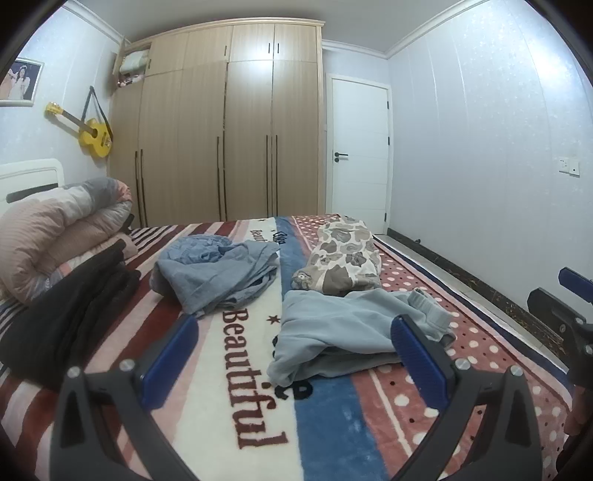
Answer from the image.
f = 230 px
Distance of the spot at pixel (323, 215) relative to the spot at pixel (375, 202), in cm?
185.4 centimetres
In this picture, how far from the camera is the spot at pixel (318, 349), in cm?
25.0 centimetres
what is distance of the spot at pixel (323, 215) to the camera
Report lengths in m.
1.233 metres
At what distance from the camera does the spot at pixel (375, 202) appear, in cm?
280.0 centimetres
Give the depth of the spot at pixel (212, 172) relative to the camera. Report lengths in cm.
184.8 centimetres
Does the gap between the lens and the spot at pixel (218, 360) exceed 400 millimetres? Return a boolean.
false
